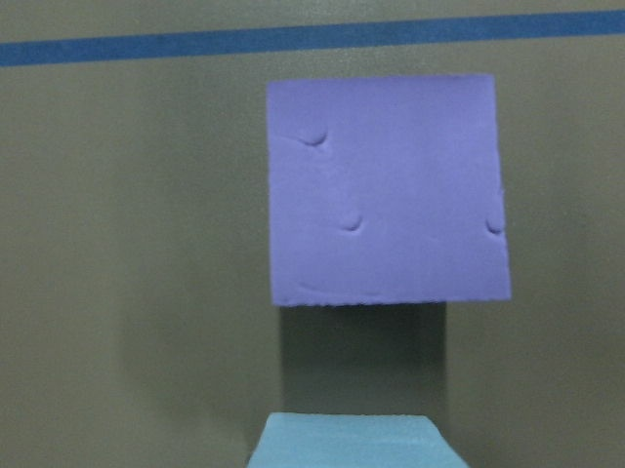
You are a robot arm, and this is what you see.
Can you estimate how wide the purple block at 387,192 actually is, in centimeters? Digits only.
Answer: 6.0
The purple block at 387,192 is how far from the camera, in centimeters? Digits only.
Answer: 11.7
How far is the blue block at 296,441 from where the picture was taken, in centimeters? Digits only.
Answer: 13.4
